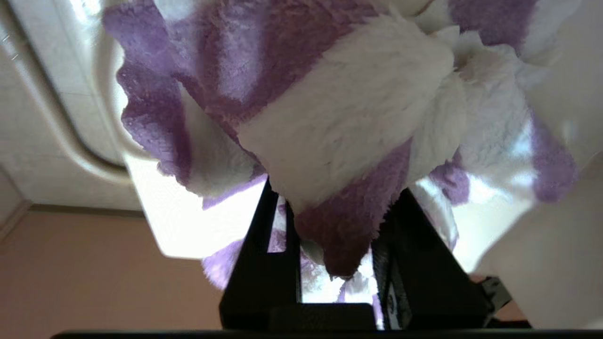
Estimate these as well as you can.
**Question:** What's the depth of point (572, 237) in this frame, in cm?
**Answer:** Point (572, 237) sits about 14.3 cm away.

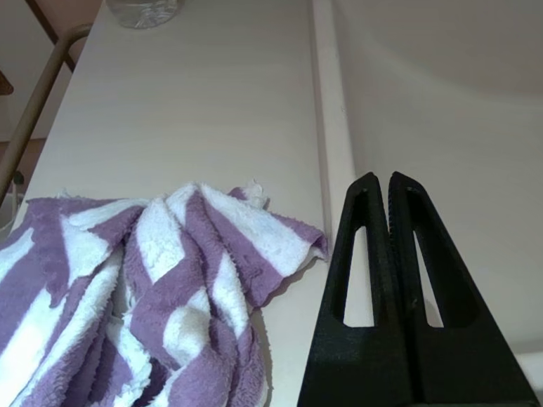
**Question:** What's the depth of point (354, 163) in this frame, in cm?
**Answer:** Point (354, 163) sits about 24.9 cm away.

